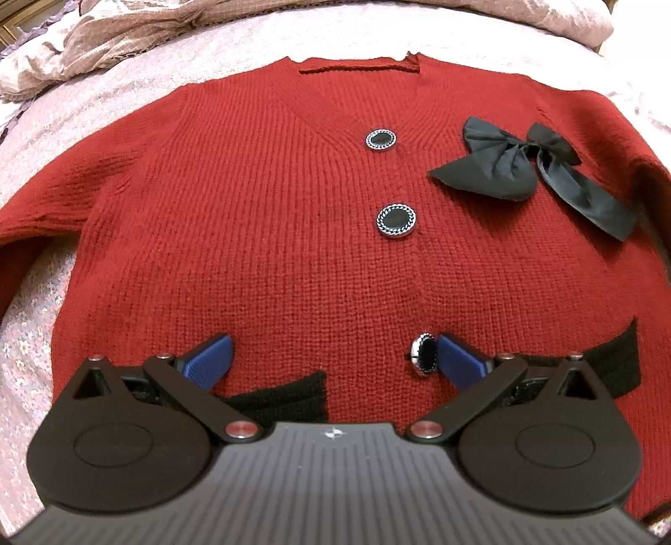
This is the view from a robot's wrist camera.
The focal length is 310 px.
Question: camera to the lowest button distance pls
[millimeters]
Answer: The lowest button sits 132 millimetres from the camera.

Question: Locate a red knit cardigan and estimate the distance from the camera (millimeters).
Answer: (273, 201), 178 millimetres

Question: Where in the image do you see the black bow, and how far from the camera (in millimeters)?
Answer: (520, 167), 191 millimetres

